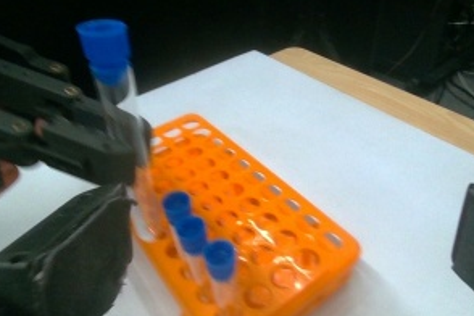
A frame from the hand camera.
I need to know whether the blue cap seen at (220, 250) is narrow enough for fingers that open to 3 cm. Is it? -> Yes.
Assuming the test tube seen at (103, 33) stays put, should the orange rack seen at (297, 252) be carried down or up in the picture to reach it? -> up
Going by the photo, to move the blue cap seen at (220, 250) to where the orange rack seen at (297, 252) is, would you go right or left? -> right
